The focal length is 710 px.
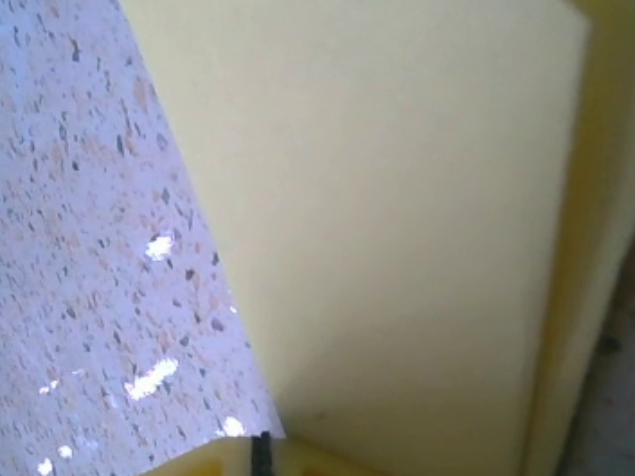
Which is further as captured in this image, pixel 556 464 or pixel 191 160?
pixel 191 160

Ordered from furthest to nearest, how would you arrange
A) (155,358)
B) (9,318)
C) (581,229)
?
1. (9,318)
2. (155,358)
3. (581,229)

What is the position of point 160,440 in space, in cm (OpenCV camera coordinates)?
(-2.9, 3.7, 12.8)

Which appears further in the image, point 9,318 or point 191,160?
point 9,318

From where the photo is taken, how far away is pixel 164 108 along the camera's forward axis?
0.293 feet

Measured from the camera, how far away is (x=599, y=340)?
0.056 metres

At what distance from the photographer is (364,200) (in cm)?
6.8

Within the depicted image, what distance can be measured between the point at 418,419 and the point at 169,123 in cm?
4.7

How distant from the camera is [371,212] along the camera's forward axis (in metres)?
0.067

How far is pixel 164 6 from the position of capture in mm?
82

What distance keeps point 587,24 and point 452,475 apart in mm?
45

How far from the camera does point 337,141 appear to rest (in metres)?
0.068

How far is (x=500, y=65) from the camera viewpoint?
53mm

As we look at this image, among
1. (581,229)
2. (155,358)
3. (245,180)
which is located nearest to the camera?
(581,229)

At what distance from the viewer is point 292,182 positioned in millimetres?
75

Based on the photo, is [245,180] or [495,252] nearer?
[495,252]

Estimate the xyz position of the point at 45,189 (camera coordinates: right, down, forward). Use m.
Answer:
(-0.053, -0.010, 0.134)

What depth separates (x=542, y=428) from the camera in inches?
2.45

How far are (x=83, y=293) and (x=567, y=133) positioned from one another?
10.7 centimetres

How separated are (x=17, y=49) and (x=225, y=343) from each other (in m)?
0.070

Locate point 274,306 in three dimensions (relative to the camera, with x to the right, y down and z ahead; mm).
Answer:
(-5, 8, 85)
